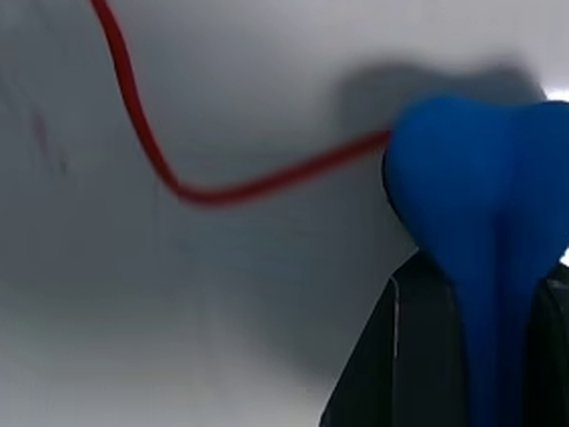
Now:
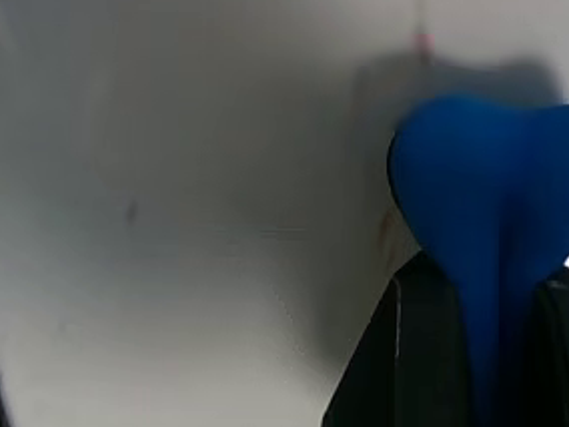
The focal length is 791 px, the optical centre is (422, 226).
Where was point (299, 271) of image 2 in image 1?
[5, 187]
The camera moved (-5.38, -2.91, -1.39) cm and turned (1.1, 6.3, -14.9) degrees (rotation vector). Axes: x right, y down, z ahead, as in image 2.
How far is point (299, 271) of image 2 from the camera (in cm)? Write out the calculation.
Same point in image 1: (5, 187)
Lens distortion: small
Corrected for the turn = (5, 187) rotated by (-1.1, -6.3, 14.9) degrees = (-87, 76)
Parallax in x = -87 - 299 = -386 px
Pixels from centre = -87 - 422 = -509 px
Depth = (focal length × move right - pixels from centre × move ahead) / parallax = (791 × (-5.38) - (-509) × (-1.39)) / (-386) = (-4255.58 - 707.51) / (-386) = -4963.09 / (-386) = 12.9 cm
